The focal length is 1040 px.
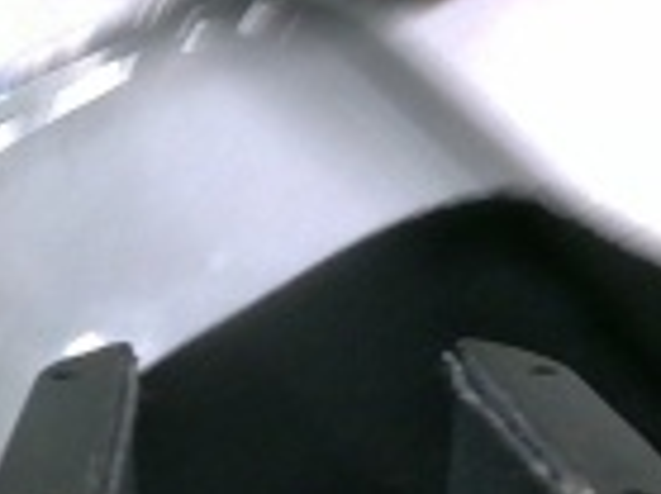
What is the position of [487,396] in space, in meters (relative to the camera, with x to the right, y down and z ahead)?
(0.012, 0.012, 0.085)

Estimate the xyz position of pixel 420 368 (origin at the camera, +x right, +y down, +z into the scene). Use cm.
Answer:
(1.2, 1.6, 13.9)

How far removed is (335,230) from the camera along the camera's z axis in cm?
16.6

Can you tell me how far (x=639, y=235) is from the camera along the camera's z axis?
0.542ft

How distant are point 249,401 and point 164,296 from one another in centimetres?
3.1

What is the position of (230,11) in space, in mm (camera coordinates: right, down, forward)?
(-19, -43, 196)

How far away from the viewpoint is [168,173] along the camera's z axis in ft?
0.570

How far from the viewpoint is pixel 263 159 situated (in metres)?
0.175

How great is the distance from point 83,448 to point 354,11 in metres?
0.138

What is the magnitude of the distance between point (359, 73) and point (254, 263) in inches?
1.71

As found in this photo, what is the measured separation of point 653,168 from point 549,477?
0.111 m

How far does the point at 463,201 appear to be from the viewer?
0.541 feet

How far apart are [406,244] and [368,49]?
46 mm

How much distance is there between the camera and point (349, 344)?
0.142 meters

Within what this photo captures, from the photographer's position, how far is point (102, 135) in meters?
0.179

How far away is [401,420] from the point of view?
0.132 m

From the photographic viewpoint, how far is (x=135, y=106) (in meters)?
0.183

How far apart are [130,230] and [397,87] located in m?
0.052
